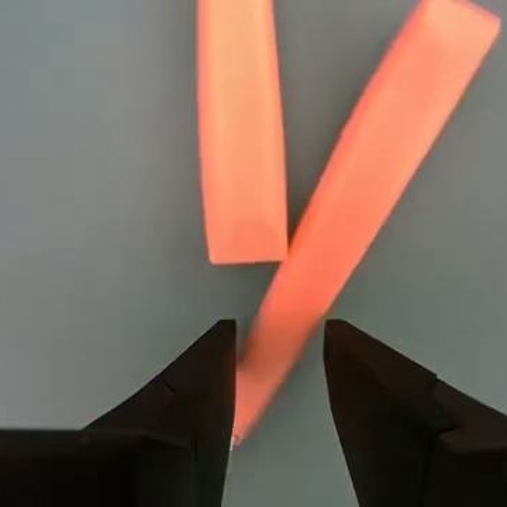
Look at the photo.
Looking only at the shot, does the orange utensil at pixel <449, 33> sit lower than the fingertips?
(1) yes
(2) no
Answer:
2
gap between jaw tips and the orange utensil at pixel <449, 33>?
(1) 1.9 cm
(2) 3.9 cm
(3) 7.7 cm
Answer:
3
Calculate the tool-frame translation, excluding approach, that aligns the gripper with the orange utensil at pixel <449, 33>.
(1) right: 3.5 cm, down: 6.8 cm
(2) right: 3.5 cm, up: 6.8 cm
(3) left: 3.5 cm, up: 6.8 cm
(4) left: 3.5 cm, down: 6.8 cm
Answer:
2
